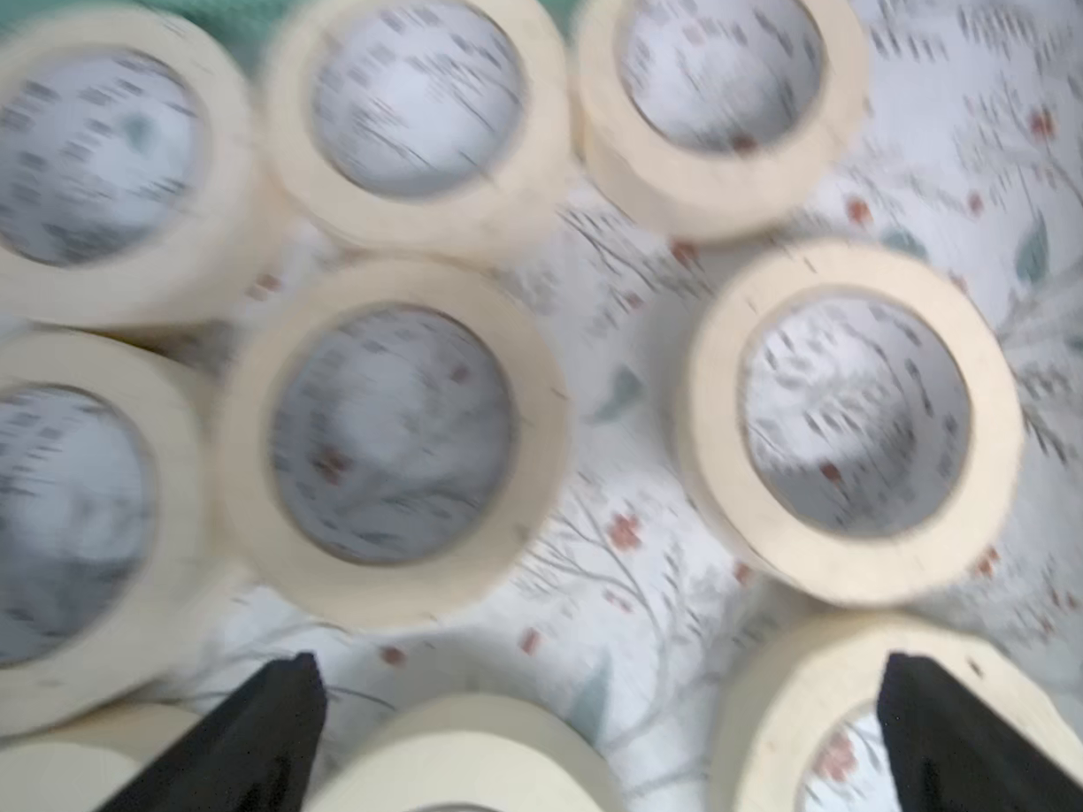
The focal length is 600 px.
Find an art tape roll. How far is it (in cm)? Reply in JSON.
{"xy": [418, 65], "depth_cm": 26.2}
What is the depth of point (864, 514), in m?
0.23
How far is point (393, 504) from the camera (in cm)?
22.4
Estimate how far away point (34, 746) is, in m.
0.17
